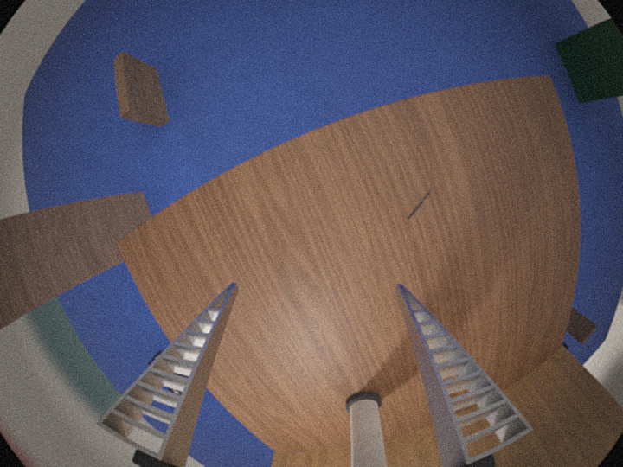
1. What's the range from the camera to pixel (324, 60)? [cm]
~109.7 cm
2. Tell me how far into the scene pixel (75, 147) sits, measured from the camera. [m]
~1.333 m
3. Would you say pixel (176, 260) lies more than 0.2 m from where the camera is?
Yes
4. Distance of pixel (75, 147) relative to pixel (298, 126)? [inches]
~93.0 in
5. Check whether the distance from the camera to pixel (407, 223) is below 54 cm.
Yes
